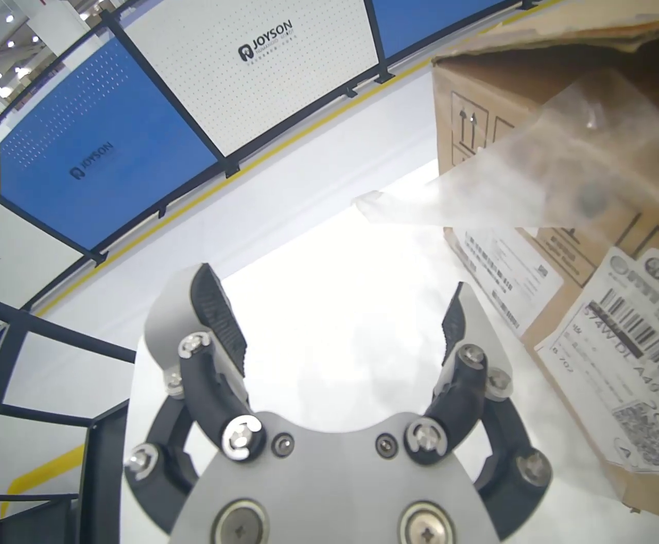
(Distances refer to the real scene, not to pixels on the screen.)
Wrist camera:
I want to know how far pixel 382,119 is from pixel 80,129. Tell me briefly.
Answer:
Roughly 6.7 ft.
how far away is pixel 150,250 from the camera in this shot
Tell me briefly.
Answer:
Estimated at 6.3 ft.
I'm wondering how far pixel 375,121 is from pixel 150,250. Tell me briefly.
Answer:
About 6.5 ft, straight-line.
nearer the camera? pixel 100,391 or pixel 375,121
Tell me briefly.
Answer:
Pixel 100,391, by the look of it.
